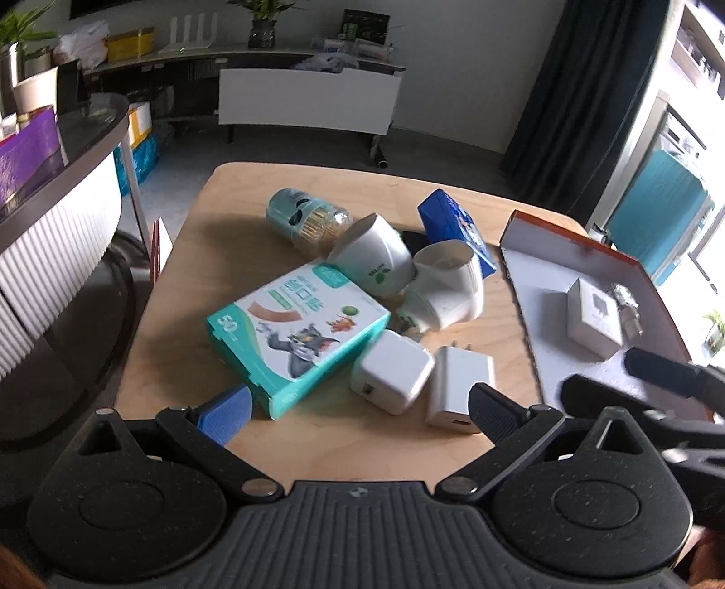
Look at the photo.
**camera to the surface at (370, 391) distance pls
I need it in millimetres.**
The camera sees the surface at (370, 391) at a depth of 203 millimetres.

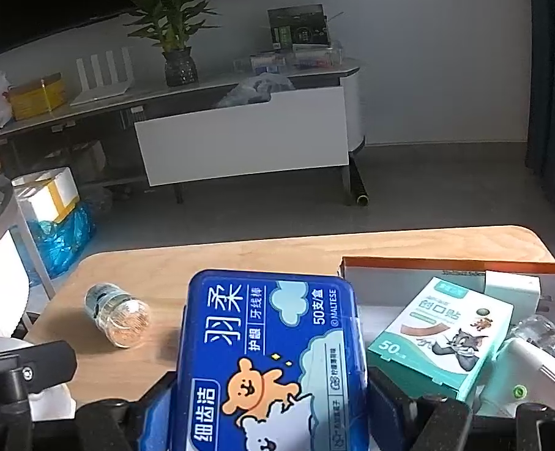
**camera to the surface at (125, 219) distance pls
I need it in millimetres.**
The camera sees the surface at (125, 219) at a depth of 1562 millimetres.

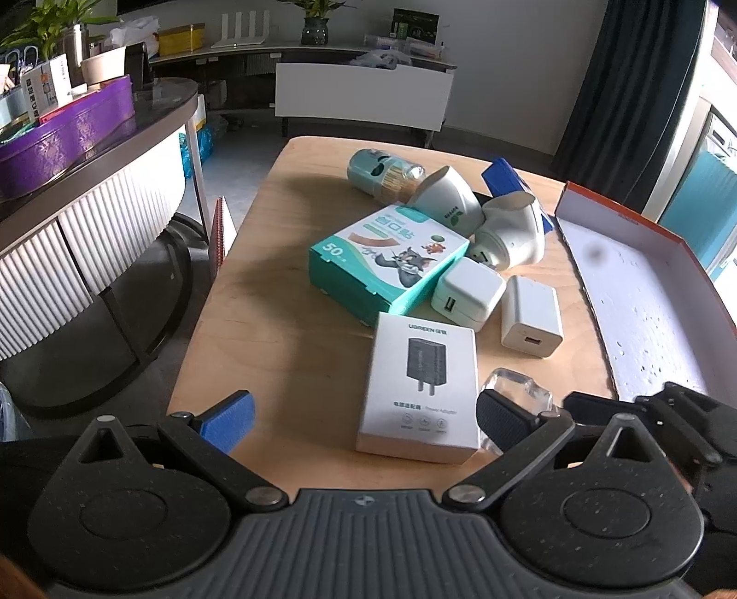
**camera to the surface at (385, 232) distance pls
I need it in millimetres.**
The camera sees the surface at (385, 232) at a depth of 238 millimetres.

